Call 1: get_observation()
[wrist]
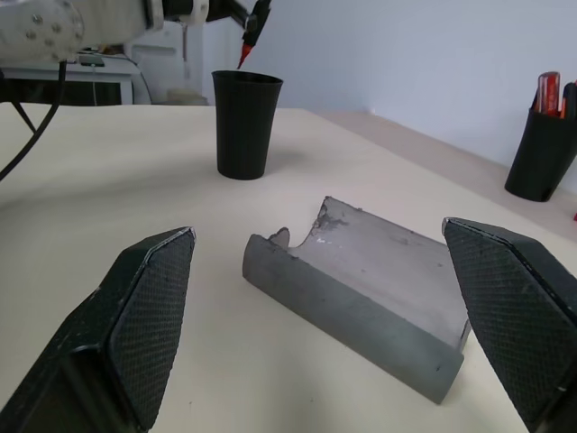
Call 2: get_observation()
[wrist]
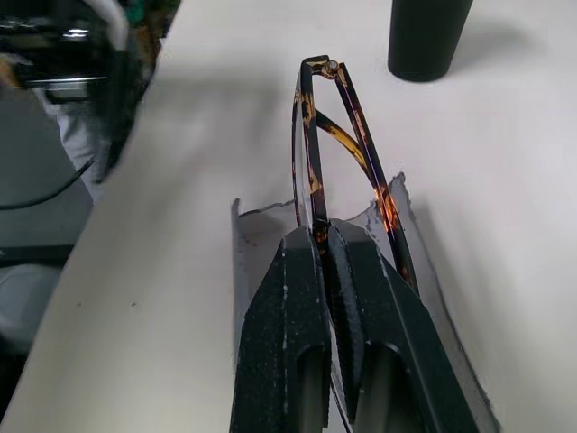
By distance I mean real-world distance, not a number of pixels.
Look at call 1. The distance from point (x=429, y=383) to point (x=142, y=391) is 18.1 cm.
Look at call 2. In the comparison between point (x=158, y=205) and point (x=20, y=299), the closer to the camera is point (x=158, y=205).
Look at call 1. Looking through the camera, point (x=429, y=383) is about 19.8 cm away.
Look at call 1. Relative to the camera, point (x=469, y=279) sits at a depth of 8.7 cm.
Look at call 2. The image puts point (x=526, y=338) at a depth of 18.8 cm.
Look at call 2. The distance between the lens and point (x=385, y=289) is 6.7 cm.
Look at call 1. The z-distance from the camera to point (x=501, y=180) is 56.9 cm.
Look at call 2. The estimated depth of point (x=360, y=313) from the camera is 6.2 cm.
